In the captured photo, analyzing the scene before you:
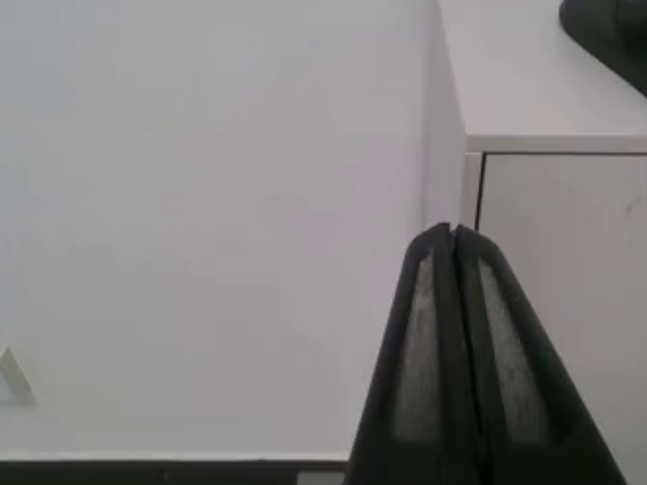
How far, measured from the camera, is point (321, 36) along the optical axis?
0.646m

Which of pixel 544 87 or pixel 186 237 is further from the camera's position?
pixel 186 237

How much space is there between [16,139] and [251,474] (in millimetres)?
622

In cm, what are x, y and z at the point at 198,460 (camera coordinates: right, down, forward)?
(-20.3, 35.8, 104.9)

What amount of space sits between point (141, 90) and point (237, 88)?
0.099 metres

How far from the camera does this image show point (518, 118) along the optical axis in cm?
35.2

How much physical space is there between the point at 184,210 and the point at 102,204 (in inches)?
3.68

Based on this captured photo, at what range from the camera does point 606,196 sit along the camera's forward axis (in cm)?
36.1

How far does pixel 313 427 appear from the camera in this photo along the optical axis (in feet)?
3.248

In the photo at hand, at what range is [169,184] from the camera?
29.49 inches

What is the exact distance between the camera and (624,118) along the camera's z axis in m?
0.354

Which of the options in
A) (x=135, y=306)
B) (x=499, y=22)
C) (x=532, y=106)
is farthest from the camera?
(x=135, y=306)

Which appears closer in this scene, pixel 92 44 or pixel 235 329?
pixel 92 44

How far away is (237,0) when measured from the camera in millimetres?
634

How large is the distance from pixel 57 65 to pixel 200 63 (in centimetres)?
14.4

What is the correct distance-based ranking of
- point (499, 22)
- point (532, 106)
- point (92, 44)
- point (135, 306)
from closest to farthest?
1. point (532, 106)
2. point (499, 22)
3. point (92, 44)
4. point (135, 306)

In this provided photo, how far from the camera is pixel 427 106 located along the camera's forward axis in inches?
26.11

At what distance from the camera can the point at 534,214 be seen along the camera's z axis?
369mm

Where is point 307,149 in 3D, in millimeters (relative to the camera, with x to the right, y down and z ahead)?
(-16, -101, 709)

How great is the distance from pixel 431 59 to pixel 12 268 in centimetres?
57.7

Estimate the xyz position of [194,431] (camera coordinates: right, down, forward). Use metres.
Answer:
(-0.201, 0.298, 1.012)

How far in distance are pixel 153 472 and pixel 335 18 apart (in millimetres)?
785

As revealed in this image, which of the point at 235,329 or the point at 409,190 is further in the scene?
the point at 235,329
